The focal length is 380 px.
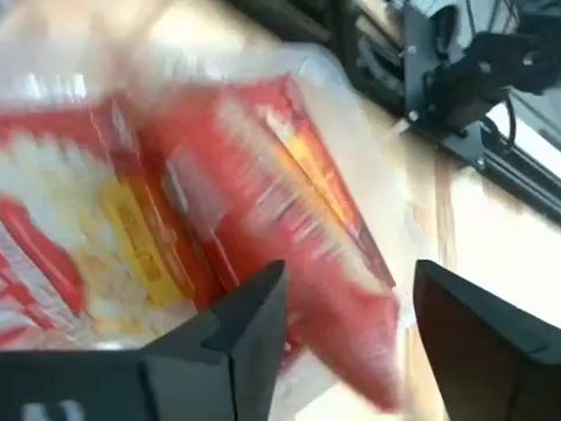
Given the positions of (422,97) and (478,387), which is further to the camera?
(422,97)

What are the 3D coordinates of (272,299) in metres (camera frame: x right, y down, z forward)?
(-0.002, 0.020, 0.083)

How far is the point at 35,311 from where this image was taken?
0.493 feet

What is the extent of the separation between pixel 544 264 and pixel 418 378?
0.951ft

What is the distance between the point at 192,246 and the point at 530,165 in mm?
520

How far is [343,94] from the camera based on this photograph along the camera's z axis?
373mm

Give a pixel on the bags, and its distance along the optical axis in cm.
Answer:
[113, 222], 17.6 cm

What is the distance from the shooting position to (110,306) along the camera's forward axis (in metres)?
0.16

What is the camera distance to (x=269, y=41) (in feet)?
1.10

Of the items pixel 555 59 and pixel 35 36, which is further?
pixel 555 59

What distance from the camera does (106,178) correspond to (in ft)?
0.60

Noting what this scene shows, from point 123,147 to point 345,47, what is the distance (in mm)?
242

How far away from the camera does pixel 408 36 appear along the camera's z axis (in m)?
0.41

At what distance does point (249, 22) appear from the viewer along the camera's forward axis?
1.084 feet

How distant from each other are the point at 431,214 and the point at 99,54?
32.3cm

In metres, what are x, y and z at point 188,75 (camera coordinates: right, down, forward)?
(-0.064, -0.095, 0.272)

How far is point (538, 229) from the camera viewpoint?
49.4cm
